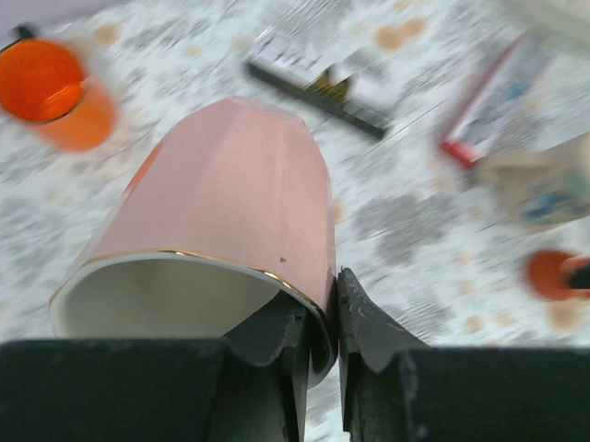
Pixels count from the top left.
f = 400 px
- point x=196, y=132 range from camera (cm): 15.0
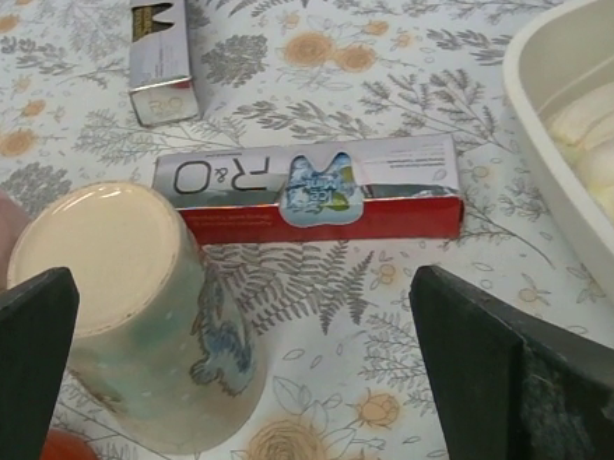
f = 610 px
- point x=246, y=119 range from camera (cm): 45.5
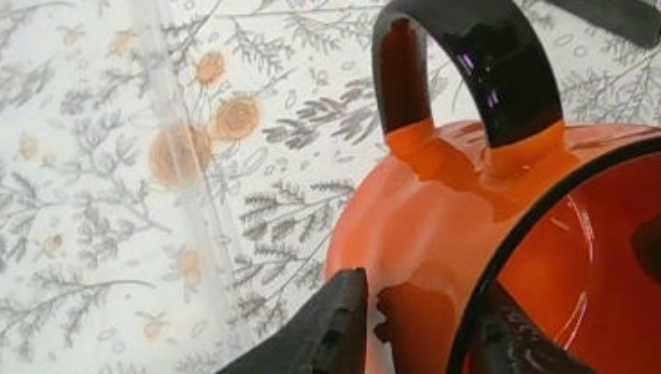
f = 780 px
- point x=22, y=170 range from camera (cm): 51.2
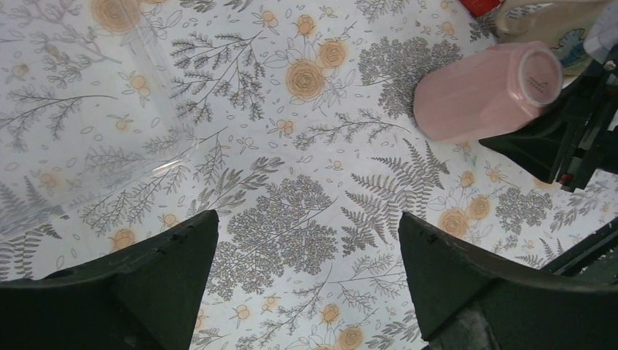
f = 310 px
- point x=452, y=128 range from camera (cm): 30.4
